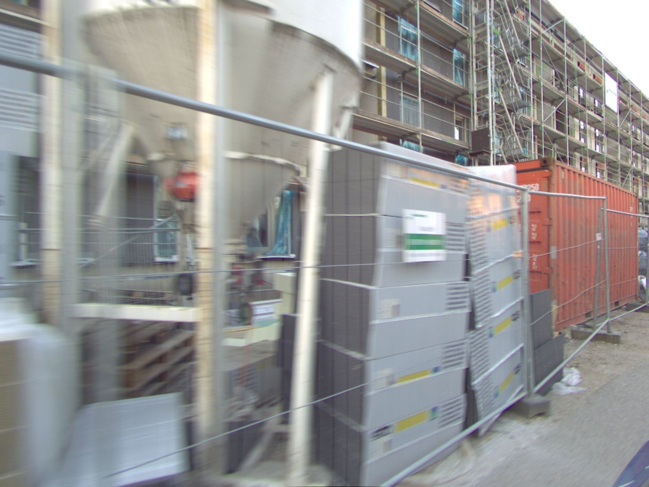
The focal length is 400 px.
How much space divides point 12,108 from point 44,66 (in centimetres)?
198

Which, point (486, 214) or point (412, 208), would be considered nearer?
point (412, 208)

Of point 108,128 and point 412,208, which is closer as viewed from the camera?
point 108,128

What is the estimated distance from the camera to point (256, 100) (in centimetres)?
134

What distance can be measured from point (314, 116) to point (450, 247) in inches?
65.4

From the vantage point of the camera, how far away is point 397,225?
2.47 m

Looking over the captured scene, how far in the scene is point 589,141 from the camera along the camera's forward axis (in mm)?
25185

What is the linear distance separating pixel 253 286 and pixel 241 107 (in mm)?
2466

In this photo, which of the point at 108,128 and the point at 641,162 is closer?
the point at 108,128

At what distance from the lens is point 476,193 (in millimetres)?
3116

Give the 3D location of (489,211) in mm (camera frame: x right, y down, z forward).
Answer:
(1349, -253, 3236)

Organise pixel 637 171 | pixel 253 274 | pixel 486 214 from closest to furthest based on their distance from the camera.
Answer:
1. pixel 486 214
2. pixel 253 274
3. pixel 637 171

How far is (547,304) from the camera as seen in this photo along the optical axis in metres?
5.93

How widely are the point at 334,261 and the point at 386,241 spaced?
0.44m

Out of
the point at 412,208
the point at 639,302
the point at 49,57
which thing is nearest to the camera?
the point at 49,57

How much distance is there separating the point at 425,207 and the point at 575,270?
16.9 feet

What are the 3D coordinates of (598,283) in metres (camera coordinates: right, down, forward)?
(5.02, 0.70, 7.20)

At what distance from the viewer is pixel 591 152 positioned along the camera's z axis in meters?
24.3

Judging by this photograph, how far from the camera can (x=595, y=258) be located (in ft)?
20.8

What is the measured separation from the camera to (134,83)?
1152 millimetres

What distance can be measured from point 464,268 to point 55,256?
106 inches

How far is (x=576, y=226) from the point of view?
6502 mm

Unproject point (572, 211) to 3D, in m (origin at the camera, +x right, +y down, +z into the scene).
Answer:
(4.05, -0.51, 6.40)
